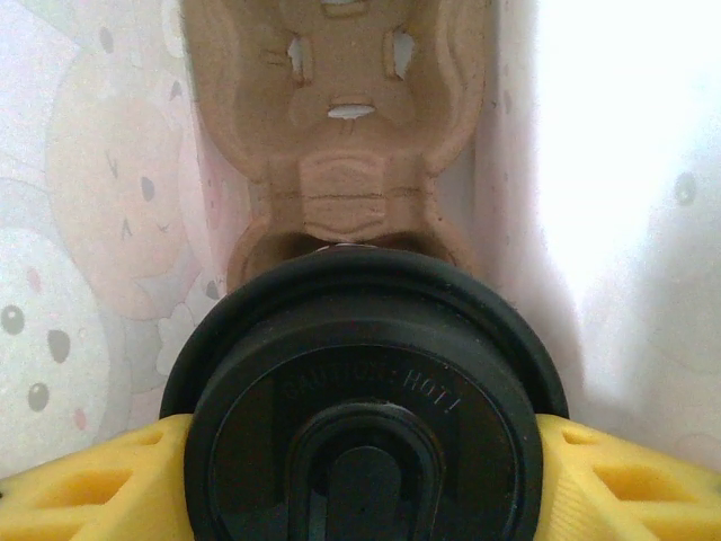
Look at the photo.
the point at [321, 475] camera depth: 82 millimetres
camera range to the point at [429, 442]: 80 millimetres
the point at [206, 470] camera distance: 81 millimetres
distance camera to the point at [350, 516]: 82 millimetres
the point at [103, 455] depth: 74 millimetres
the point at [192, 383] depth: 95 millimetres
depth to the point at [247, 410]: 81 millimetres
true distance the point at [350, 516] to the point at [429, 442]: 20 millimetres
